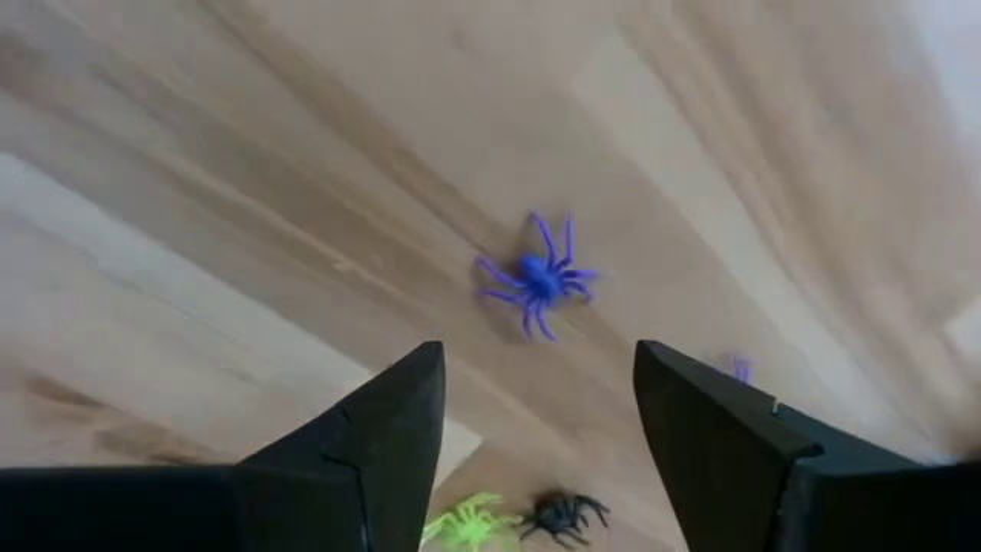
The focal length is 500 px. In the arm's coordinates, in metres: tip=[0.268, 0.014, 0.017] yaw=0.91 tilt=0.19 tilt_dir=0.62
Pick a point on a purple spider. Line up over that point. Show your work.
Purple spider: at (537, 279)
Going straight down, the gripper lands at: (517, 298)
Gap right in the picture: about 0.006 m
Gap up in the picture: about 0.006 m
Picture right, in the arm's axes = (cos(yaw), sin(yaw)) = (cos(0.91), sin(0.91)) = (0.614, 0.790)
Picture up, in the arm's axes = (-sin(yaw), cos(yaw)) = (-0.790, 0.614)
Move = gap right * picture right + gap up * picture up = 0.006 * (0.614, 0.790) + 0.006 * (-0.790, 0.614) = (-0.001, 0.008) m
New position = tip + move = (0.268, 0.014) + (-0.001, 0.008) = (0.267, 0.022) m
Distance to move = sqrt((-0.001)^2 + 0.008^2) = 0.008 m
Already lined up (within 0.02 m)? 0.008 < 0.02, so yes
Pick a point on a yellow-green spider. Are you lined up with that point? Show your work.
Yellow-green spider: at (468, 526)
Going straight down, the gripper lands at: (517, 298)
Gap right in the picture: about -0.016 m
Gap up in the picture: about -0.084 m
Picture right, in the arm's axes = (cos(yaw), sin(yaw)) = (cos(0.91), sin(0.91)) = (0.614, 0.790)
Picture up, in the arm's axes = (-sin(yaw), cos(yaw)) = (-0.790, 0.614)
Move = gap right * picture right + gap up * picture up = -0.016 * (0.614, 0.790) + (-0.084) * (-0.790, 0.614) = (0.057, -0.064) m
New position = tip + move = (0.268, 0.014) + (0.057, -0.064) = (0.325, -0.050) m
Distance to move = sqrt(0.057^2 + (-0.064)^2) = 0.086 m
Lined up (within 0.02 m)? 0.086 >= 0.02, so no
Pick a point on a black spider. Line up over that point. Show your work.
Black spider: at (563, 514)
Going straight down, the gripper lands at: (517, 298)
Gap right in the picture: about 0.019 m
Gap up in the picture: about -0.086 m
Picture right, in the arm's axes = (cos(yaw), sin(yaw)) = (cos(0.91), sin(0.91)) = (0.614, 0.790)
Picture up, in the arm's axes = (-sin(yaw), cos(yaw)) = (-0.790, 0.614)
Move = gap right * picture right + gap up * picture up = 0.019 * (0.614, 0.790) + (-0.086) * (-0.790, 0.614) = (0.080, -0.038) m
New position = tip + move = (0.268, 0.014) + (0.080, -0.038) = (0.348, -0.024) m
Distance to move = sqrt(0.080^2 + (-0.038)^2) = 0.089 m
Already lined up (within 0.02 m)? 0.089 >= 0.02, so no
